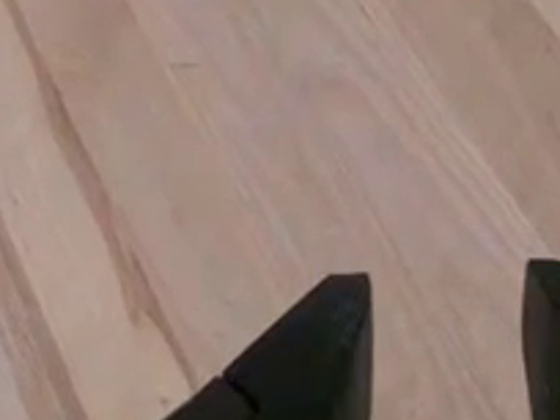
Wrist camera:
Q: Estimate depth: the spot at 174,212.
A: 370 mm
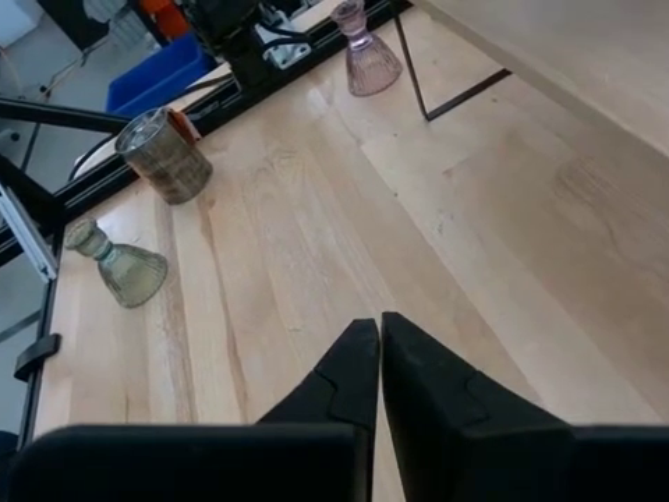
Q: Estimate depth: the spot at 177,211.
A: 565 mm
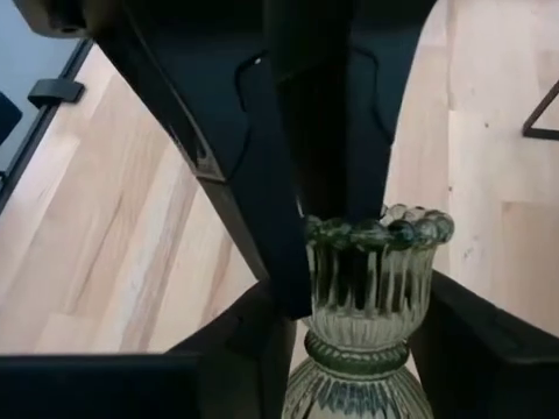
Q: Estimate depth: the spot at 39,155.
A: 406 mm
